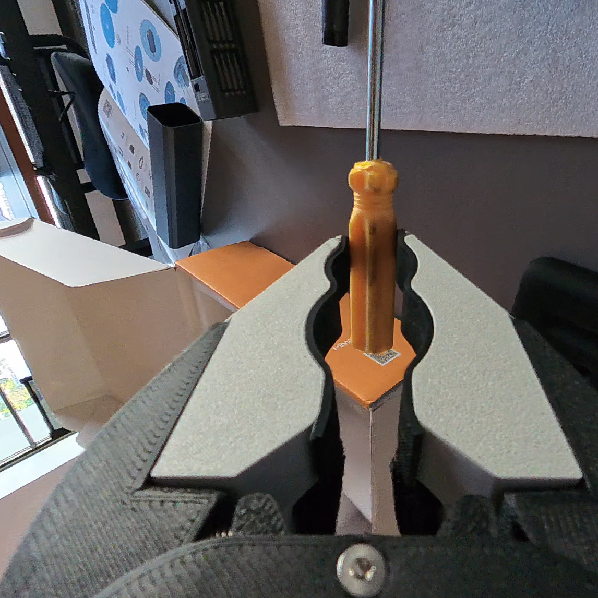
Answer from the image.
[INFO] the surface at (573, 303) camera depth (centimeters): 19.1
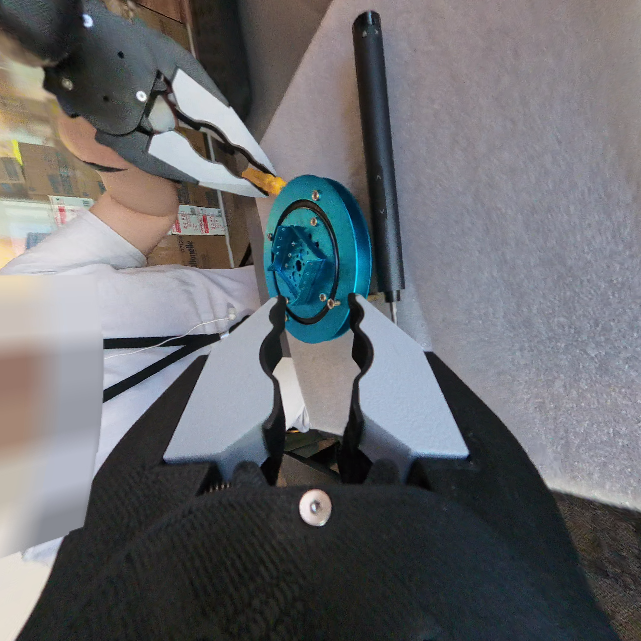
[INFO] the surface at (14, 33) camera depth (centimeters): 11.9
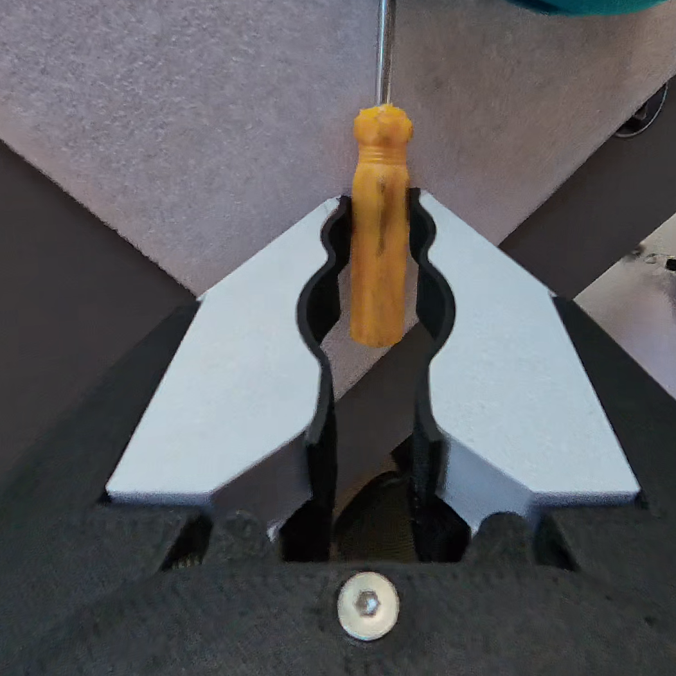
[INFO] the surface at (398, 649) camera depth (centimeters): 5.3
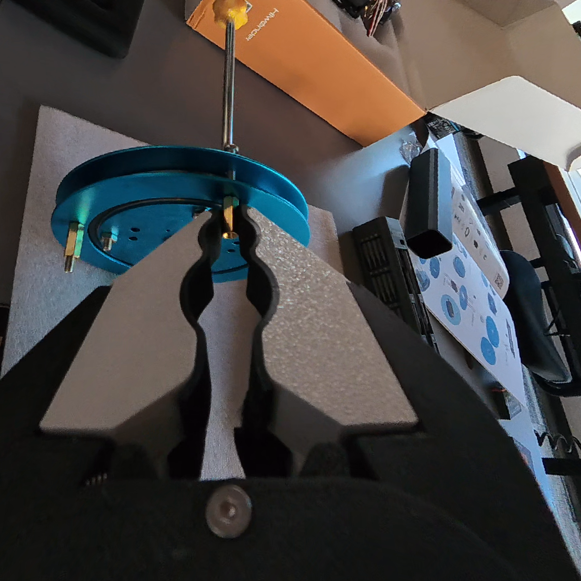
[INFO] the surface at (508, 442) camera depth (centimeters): 7.2
